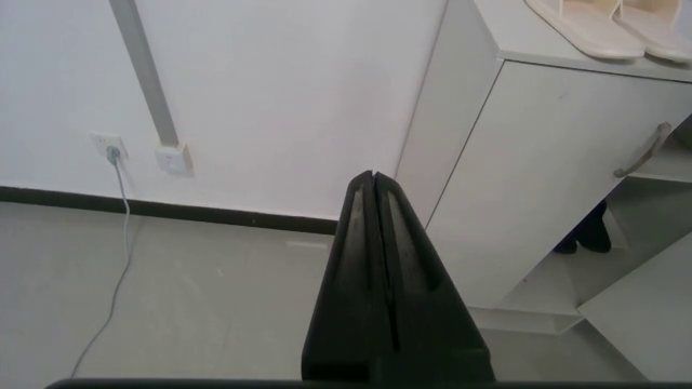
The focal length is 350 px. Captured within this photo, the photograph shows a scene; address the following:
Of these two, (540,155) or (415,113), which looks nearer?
(540,155)

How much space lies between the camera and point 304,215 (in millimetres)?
1082

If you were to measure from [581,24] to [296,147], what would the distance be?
2.050 ft

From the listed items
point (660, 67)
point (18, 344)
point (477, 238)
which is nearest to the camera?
point (660, 67)

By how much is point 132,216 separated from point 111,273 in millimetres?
189

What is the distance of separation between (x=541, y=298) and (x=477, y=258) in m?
0.365

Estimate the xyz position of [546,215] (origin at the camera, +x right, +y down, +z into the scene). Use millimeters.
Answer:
(363, 27, 617)

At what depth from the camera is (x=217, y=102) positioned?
79.7 centimetres

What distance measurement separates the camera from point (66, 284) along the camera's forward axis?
0.939 m

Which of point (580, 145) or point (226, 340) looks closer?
point (580, 145)

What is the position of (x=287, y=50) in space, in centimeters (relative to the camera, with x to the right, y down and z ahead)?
(-11.1, -30.6, 71.1)

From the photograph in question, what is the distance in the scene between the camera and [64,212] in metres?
1.060

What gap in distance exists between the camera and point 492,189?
0.568 m

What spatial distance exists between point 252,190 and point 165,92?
0.340 meters

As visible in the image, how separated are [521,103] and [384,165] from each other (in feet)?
1.614

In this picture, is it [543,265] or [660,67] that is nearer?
[660,67]

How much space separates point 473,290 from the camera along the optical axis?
0.831 metres

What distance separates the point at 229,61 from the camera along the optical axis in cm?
72.9

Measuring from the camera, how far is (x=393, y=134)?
851 mm

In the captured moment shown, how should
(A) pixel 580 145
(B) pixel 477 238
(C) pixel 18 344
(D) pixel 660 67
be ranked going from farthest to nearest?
(C) pixel 18 344, (B) pixel 477 238, (A) pixel 580 145, (D) pixel 660 67

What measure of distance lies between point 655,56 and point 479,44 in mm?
207

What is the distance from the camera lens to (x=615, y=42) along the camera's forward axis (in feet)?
1.306

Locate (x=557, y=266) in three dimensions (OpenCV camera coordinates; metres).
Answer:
(0.623, 0.190, 1.003)
